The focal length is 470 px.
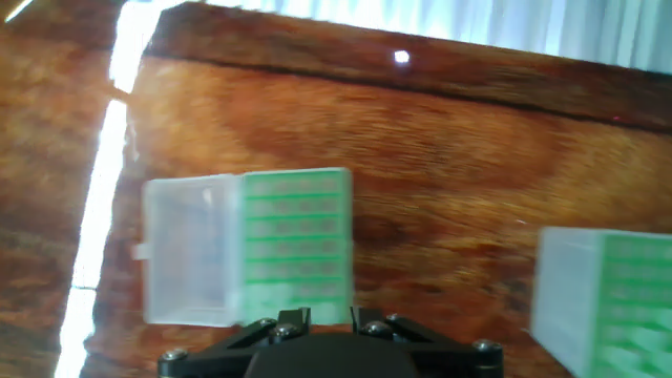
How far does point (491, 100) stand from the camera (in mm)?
515

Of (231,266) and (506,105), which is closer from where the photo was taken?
(231,266)

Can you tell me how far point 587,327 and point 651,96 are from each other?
283 millimetres

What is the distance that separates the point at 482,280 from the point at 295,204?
0.245m

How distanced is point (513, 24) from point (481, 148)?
14.0 centimetres

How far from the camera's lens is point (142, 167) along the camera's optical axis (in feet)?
1.704

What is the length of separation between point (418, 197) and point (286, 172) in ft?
0.612

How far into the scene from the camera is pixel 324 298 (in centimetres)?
37.3

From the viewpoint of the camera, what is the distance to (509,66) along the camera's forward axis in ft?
1.693

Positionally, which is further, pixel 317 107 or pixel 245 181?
pixel 317 107

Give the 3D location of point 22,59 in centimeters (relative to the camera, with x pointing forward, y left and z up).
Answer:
(52.4, 34.9, 13.8)

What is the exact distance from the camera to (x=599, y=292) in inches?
14.88

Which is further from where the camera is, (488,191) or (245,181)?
(488,191)

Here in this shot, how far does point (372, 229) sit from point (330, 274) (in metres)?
0.146

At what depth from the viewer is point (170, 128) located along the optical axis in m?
0.520

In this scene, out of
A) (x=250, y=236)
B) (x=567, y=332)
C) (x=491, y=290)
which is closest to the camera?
(x=250, y=236)

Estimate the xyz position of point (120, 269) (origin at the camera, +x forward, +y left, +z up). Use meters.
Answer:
(0.517, 0.238, -0.092)

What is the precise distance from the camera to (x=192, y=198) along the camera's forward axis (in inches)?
17.46

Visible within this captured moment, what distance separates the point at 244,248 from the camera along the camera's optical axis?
0.380 m

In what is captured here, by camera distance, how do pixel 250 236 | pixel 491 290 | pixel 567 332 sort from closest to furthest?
pixel 250 236, pixel 567 332, pixel 491 290

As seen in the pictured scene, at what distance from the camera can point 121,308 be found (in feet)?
1.695

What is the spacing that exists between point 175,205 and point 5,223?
230 mm

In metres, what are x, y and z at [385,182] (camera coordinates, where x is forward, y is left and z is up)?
(0.514, -0.051, 0.003)
